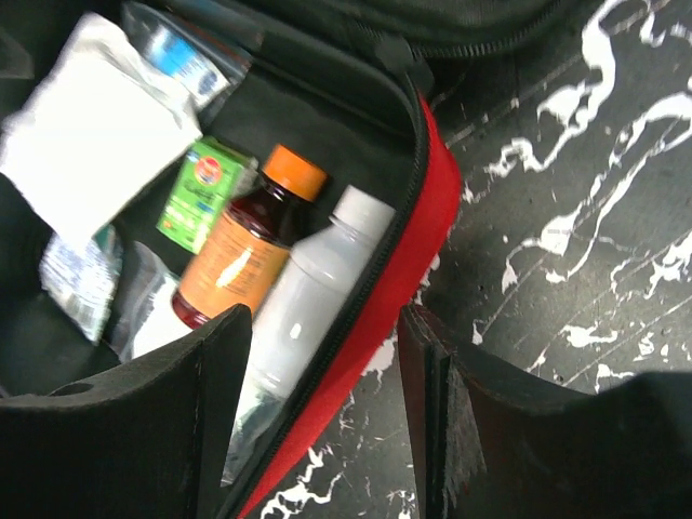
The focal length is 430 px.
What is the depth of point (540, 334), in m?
0.20
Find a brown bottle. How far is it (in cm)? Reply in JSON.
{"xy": [241, 258], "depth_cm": 20.1}
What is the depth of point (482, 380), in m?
0.08
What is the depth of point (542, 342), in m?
0.20
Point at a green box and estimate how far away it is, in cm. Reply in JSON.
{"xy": [217, 173], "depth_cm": 22.9}
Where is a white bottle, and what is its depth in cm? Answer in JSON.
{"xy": [328, 262], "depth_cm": 18.8}
